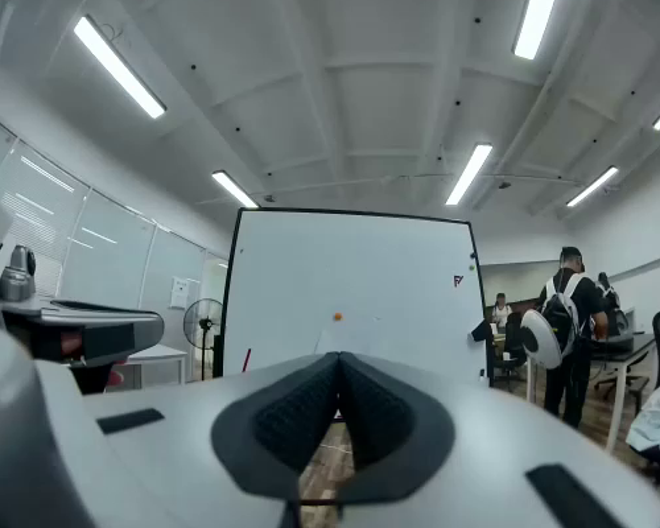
* **the magnet near (338, 316) depth value:** 0.82 meters
